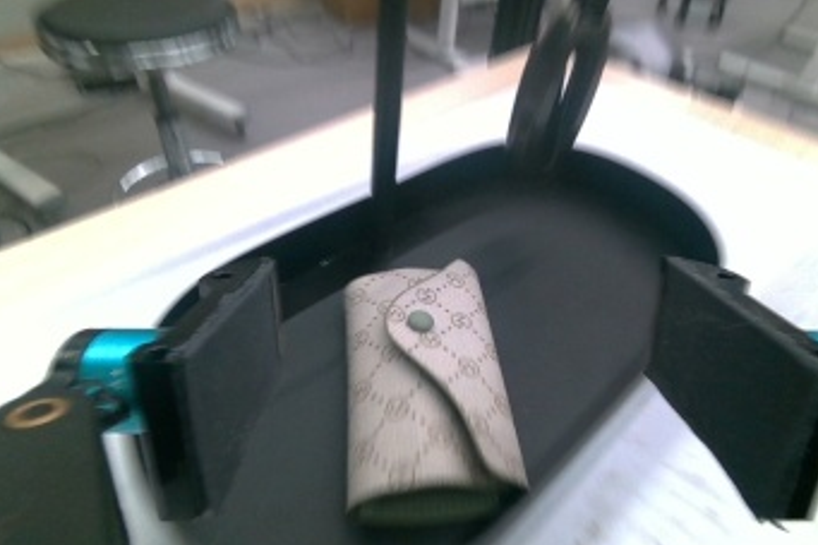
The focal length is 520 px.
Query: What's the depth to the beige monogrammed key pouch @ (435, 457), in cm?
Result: approximately 17.0 centimetres
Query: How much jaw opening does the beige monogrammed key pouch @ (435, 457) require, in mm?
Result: approximately 57 millimetres
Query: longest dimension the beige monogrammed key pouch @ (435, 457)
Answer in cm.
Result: approximately 10.5 centimetres
